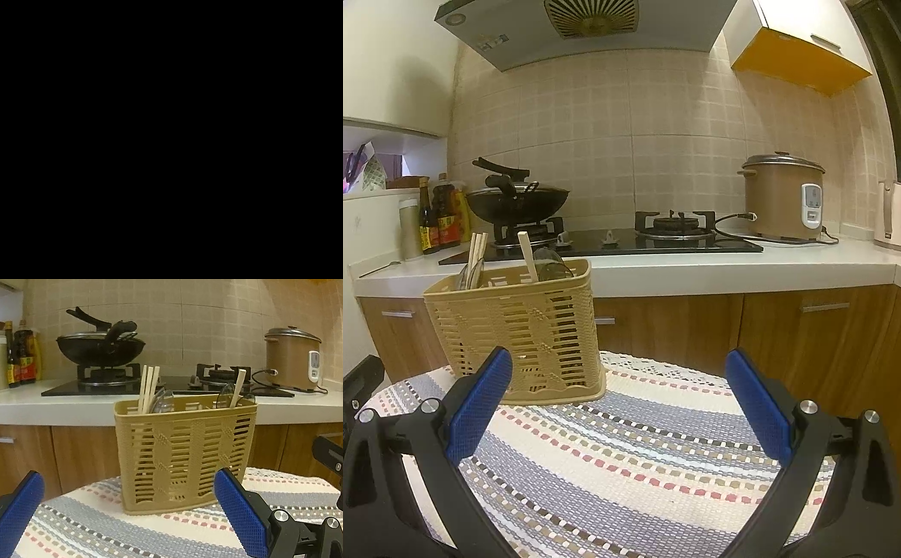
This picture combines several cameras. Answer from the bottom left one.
The lone wooden stick seen at (237, 388) sits 0.24 metres from the camera.
Of the two, the surface at (199, 551) and the surface at (281, 457), the one nearest the camera is the surface at (199, 551).
The distance from the camera to the tan slotted utensil basket seen at (183, 452) is 0.25 metres.
